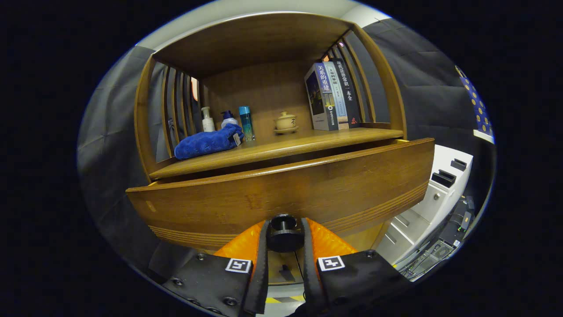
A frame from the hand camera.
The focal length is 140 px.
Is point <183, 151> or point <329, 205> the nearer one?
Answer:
Point <329, 205>
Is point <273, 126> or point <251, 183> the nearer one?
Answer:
Point <251, 183>
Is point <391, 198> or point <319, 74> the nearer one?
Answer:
Point <391, 198>
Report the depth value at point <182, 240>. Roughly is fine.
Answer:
14 cm
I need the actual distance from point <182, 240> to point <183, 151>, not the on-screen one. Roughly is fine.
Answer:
28 cm
